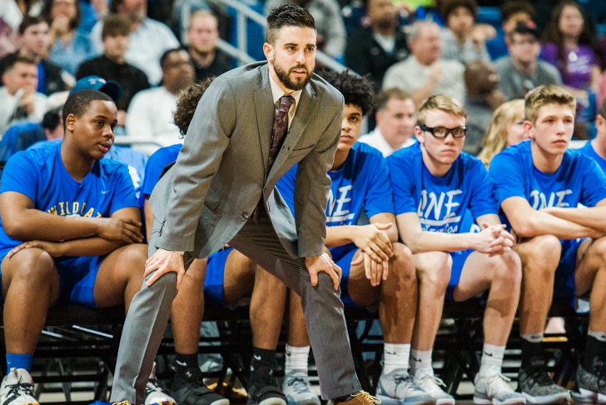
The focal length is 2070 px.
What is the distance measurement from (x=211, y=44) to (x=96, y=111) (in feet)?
22.9

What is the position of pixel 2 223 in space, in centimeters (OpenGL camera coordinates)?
(-133, -9, -921)

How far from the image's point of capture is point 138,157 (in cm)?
1204

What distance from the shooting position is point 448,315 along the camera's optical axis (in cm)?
997

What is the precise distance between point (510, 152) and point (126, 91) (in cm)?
571

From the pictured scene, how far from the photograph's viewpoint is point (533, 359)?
32.1 ft

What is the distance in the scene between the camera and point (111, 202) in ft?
32.1

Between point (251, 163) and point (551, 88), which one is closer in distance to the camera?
point (251, 163)

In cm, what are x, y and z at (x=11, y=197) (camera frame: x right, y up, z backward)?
(-130, 2, -926)

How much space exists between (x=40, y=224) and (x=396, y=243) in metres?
1.63

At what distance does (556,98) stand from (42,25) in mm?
6636

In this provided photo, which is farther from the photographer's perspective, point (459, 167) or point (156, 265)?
point (459, 167)

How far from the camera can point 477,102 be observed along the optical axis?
52.3ft

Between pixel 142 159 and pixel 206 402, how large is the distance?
3295mm

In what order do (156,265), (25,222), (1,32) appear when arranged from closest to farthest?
(156,265) → (25,222) → (1,32)

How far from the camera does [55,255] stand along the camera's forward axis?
9257 millimetres

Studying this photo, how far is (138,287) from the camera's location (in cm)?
905

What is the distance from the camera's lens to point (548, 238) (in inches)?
388

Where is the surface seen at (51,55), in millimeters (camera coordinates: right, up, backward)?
(-2028, 1184, -16744)

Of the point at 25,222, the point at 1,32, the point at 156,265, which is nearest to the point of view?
the point at 156,265

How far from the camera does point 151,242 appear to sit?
25.2 feet

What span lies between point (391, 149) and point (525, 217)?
3.58 m

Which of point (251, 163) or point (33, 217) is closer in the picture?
point (251, 163)
